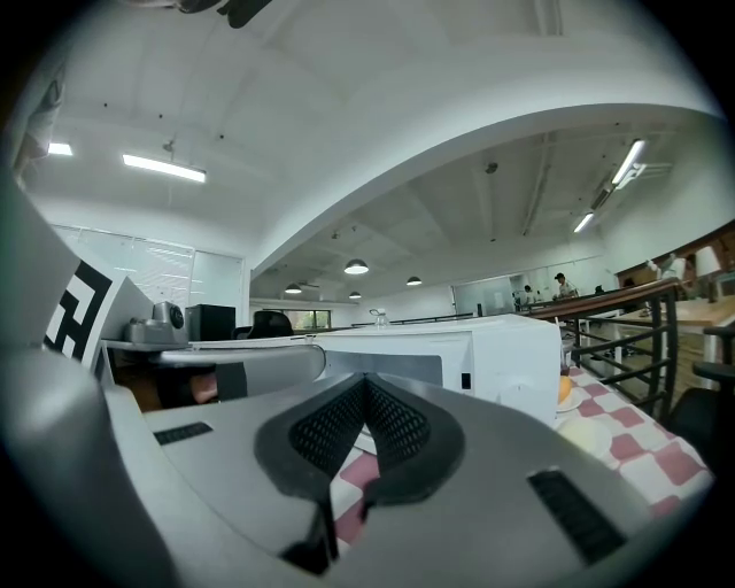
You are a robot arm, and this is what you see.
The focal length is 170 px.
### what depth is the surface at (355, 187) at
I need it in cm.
It's 139.4 cm away.

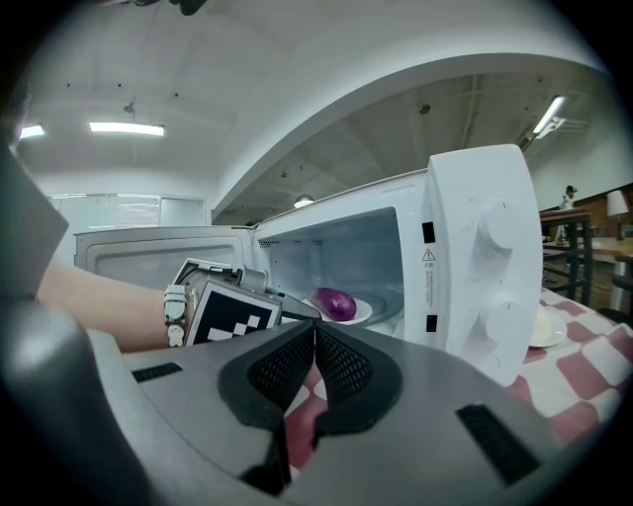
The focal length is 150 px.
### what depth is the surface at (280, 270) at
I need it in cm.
It's 38.4 cm away.

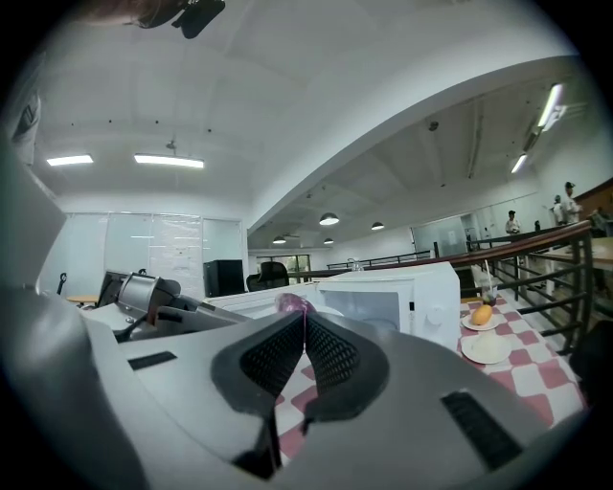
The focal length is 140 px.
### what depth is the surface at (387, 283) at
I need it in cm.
It's 33.7 cm away.

